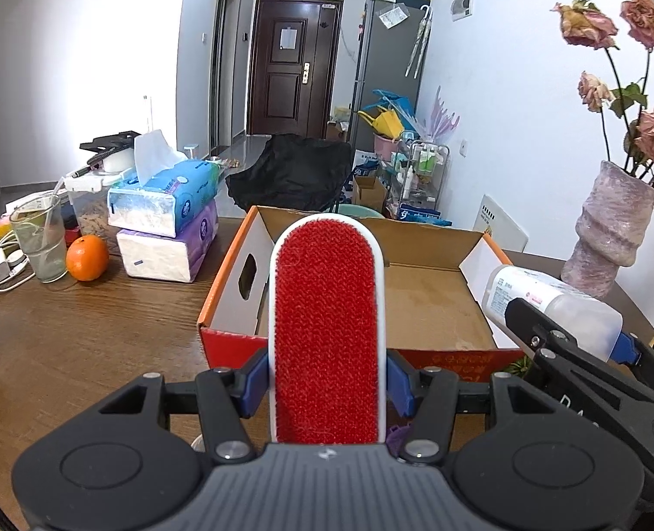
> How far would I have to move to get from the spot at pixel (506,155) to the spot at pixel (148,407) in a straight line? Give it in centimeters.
Roughly 148 cm in a straight line.
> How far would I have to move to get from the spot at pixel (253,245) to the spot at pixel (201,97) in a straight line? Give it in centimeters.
Roughly 300 cm in a straight line.
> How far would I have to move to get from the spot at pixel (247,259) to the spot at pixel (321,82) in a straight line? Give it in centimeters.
Roughly 435 cm in a straight line.
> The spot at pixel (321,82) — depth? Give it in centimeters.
Roughly 391 cm.
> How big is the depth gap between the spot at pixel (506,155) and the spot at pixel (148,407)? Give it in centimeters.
Looks like 111 cm.
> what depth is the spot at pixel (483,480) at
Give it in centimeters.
The spot at pixel (483,480) sits about 4 cm away.
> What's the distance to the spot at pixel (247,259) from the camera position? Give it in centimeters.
About 34 cm.
